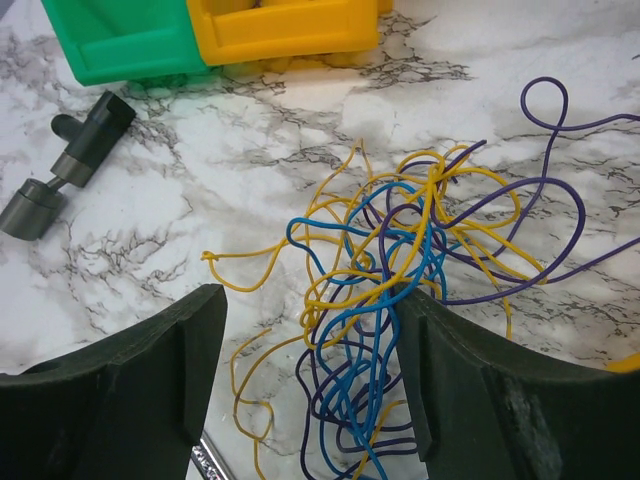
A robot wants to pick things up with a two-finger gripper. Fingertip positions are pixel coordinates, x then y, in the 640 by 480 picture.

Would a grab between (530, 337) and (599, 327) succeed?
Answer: No

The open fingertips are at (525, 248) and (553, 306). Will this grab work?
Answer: Yes

